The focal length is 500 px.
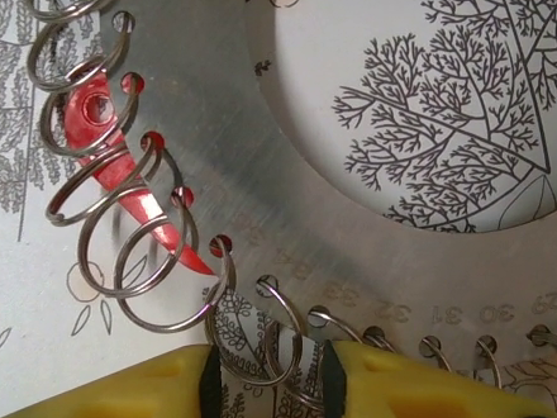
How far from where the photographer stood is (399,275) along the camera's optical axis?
105mm

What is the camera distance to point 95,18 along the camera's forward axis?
0.323 feet

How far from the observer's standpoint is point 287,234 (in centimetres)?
10.4

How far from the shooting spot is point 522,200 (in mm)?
106

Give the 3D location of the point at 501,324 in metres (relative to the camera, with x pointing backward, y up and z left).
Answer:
(-0.108, -0.025, -0.048)

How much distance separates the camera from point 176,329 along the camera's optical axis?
0.10 metres

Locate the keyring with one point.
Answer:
(224, 65)

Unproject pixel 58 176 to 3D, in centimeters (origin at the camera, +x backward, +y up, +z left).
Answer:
(-10.1, 0.7, 4.6)

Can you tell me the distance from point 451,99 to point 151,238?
69mm

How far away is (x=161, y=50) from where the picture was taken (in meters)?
0.10

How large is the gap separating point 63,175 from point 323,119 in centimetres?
5.5

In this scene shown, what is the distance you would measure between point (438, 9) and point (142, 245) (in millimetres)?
79

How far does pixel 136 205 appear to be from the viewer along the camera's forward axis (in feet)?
0.33

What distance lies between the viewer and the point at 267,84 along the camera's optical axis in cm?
10.1

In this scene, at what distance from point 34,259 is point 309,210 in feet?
0.19
